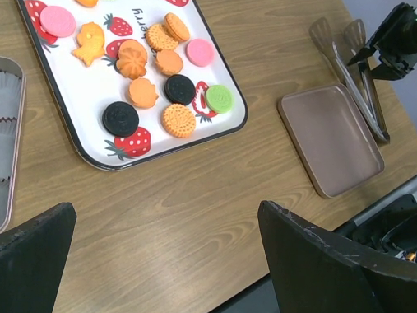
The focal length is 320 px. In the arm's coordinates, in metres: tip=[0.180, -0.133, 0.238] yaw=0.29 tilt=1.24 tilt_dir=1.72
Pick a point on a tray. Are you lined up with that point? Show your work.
Tray: at (84, 86)
Going straight down, the gripper lands at: (89, 253)
Gap right in the picture ≈ -0.023 m
Gap up in the picture ≈ 0.206 m
Picture right, in the arm's axes = (cos(yaw), sin(yaw)) = (cos(0.29), sin(0.29)) = (0.958, 0.286)
Picture up, in the arm's axes = (-sin(yaw), cos(yaw)) = (-0.286, 0.958)
Move = gap right × picture right + gap up × picture up = -0.023 × (0.958, 0.286) + 0.206 × (-0.286, 0.958) = (-0.081, 0.191) m
Goal = tip + move = (0.180, -0.133) + (-0.081, 0.191) = (0.099, 0.058) m
Distance to move = √((-0.081)² + 0.191²) = 0.207 m
Lined up (within 0.02 m)? 0.207 ≥ 0.02, so no
